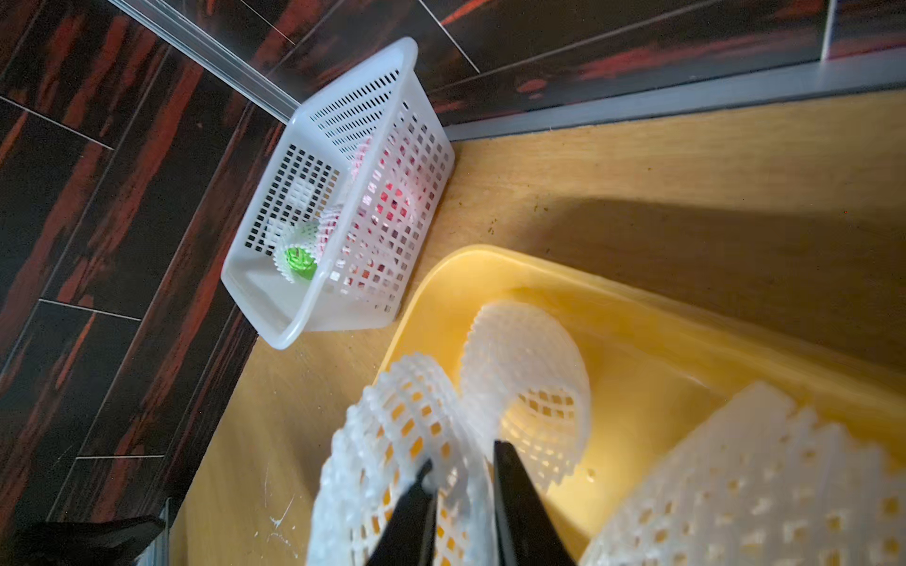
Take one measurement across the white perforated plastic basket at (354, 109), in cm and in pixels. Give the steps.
Actual size ≈ 24.7 cm
Edges: (284, 347), (415, 43)
Size in the image = sqrt((415 - 284)^2 + (347 - 43)^2) = 331 px
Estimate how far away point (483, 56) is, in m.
0.279
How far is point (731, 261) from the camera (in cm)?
16.1
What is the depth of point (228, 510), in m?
0.440
